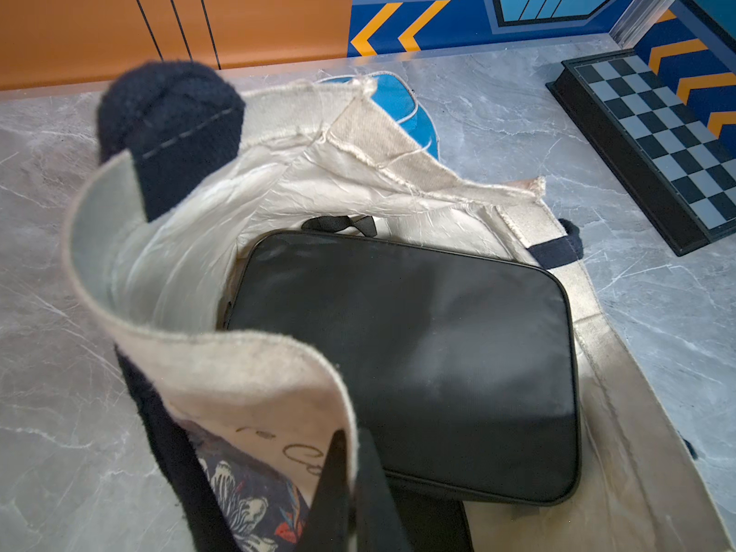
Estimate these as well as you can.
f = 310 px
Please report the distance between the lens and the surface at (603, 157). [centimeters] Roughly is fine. Roughly 49 centimeters
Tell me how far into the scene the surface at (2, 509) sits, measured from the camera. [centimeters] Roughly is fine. Roughly 23 centimeters
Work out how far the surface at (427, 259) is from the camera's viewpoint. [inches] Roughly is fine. Roughly 10 inches
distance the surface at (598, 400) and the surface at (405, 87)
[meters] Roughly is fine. Roughly 0.37 meters
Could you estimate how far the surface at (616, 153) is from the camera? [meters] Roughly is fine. Roughly 0.47 meters
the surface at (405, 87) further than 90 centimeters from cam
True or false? False
